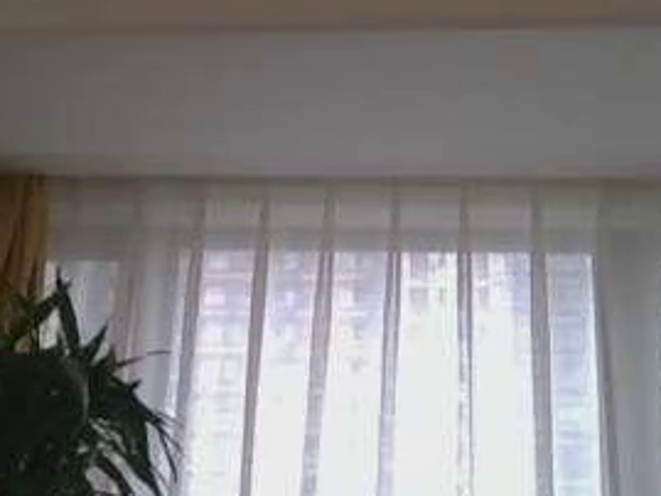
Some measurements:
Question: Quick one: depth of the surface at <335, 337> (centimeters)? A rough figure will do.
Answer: around 262 centimetres

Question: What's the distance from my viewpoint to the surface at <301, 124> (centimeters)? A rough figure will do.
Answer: around 233 centimetres

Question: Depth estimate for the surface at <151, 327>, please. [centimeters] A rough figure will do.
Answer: around 267 centimetres

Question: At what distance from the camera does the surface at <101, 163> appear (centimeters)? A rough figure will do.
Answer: around 257 centimetres

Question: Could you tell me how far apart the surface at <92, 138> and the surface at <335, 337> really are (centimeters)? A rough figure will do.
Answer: around 82 centimetres

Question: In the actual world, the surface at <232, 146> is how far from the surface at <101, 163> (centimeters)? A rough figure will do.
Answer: around 38 centimetres

